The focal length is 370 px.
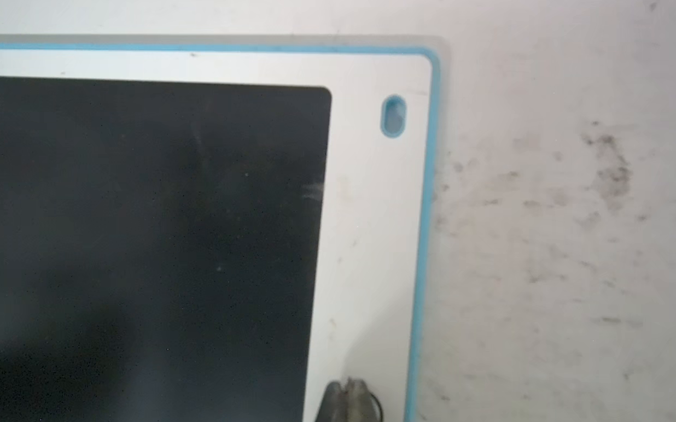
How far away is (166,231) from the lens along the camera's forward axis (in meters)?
0.111

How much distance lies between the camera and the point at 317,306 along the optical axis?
4.05 inches

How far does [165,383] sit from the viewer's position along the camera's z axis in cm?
11.1

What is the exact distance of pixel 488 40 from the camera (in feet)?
0.324

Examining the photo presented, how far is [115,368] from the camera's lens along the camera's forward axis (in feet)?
0.375

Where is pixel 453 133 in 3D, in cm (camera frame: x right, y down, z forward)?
(3.2, -2.0, 9.9)

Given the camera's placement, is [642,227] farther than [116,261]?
No

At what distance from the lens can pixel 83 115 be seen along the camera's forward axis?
11.8 centimetres

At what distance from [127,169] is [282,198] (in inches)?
2.03

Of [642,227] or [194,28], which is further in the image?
[194,28]

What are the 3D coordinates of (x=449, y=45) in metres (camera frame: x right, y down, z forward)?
(0.031, -0.043, 0.100)

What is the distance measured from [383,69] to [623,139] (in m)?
0.063

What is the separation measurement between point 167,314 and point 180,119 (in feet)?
0.179

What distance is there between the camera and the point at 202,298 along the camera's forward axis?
109mm

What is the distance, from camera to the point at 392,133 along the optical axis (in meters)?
0.101

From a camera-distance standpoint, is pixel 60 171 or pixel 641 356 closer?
pixel 641 356

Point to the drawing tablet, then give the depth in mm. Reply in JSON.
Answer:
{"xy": [68, 264], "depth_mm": 118}

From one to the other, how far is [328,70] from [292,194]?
0.112 ft
